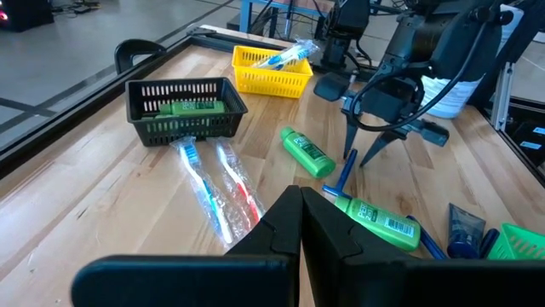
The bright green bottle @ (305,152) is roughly 3 cm across.
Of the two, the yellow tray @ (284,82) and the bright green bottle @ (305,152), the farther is the yellow tray.
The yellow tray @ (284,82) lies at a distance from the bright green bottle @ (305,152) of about 19 cm.
